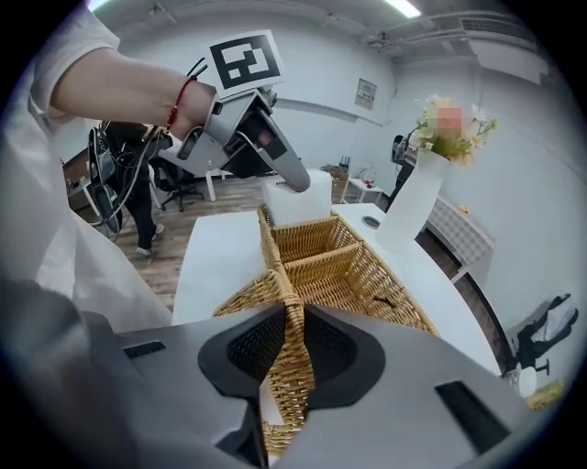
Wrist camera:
I need to know: is the tissue pack seen at column 300, row 204 over 3in from the camera?
yep

Guess how far the woven wall seen at column 292, row 331 is from the lens. Use inches.
3.9in

If I'm looking through this camera, how far away is the point at column 376, row 264? Use inches.
6.7in

